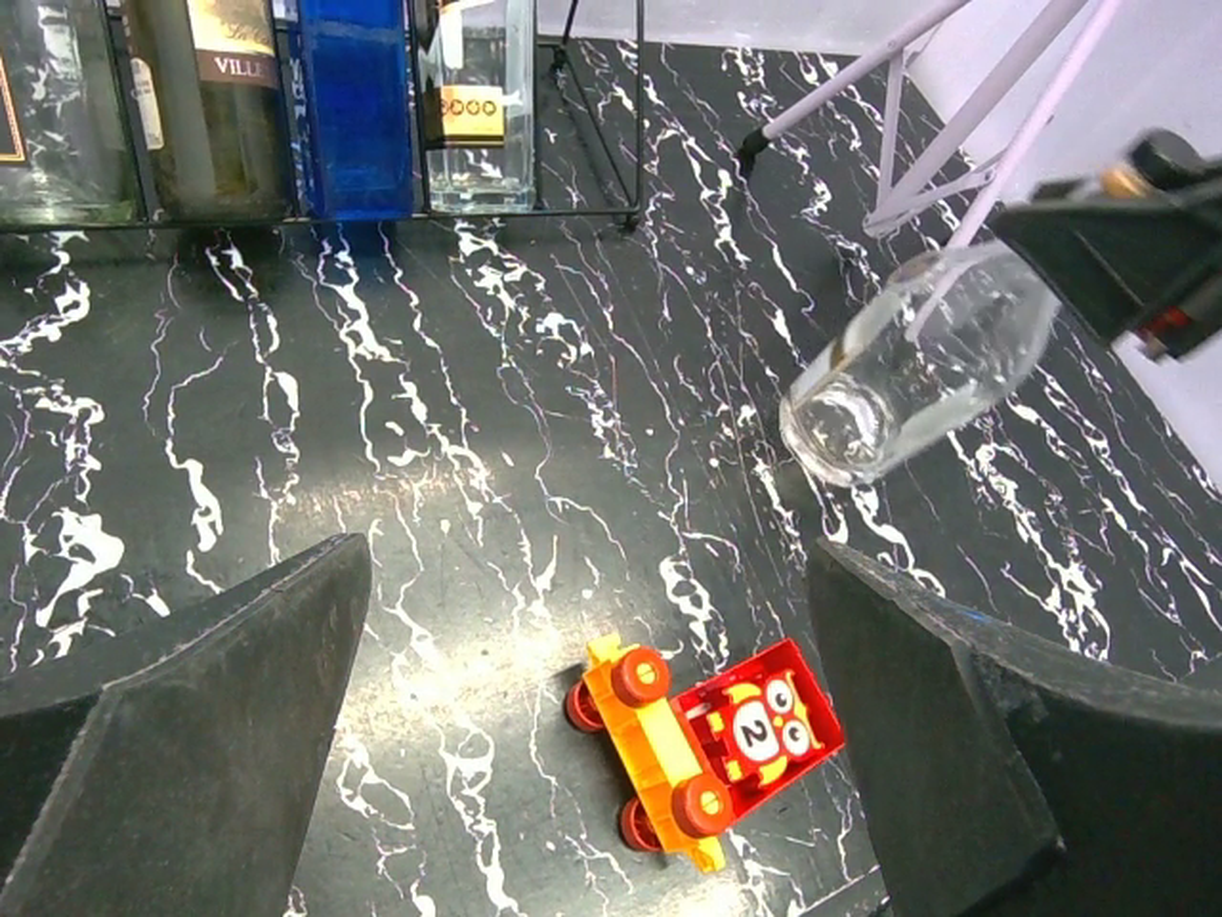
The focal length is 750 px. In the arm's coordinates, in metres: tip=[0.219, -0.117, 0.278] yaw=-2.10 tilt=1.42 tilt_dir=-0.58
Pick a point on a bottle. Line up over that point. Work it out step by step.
Bottle: at (917, 362)
Going straight down, the gripper lands at: (414, 763)
Offset right in the image ≈ 0.231 m
Offset up in the image ≈ 0.202 m
Image right, in the arm's axes = (cos(yaw), sin(yaw)) = (cos(-2.10), sin(-2.10)) = (-0.505, -0.863)
Image up, in the arm's axes = (-sin(yaw), cos(yaw)) = (0.863, -0.505)
Move = offset right × image right + offset up × image up = 0.231 × (-0.505, -0.863) + 0.202 × (0.863, -0.505) = (0.058, -0.301) m
Target = tip + move = (0.219, -0.117) + (0.058, -0.301) = (0.277, -0.418) m
Length of the move = √(0.058² + (-0.301)²) = 0.307 m
Lined up already (within 0.02 m)? 0.307 ≥ 0.02, so no
